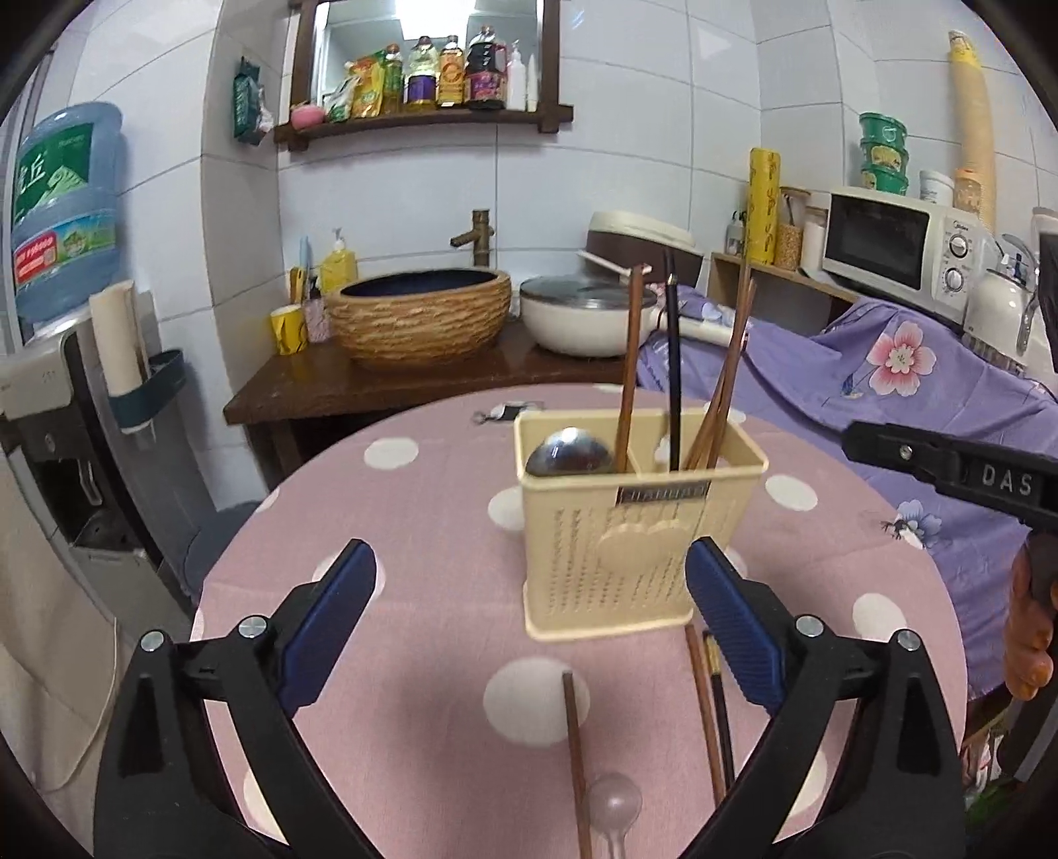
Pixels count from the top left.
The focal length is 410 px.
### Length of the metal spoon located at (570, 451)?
3.9 centimeters

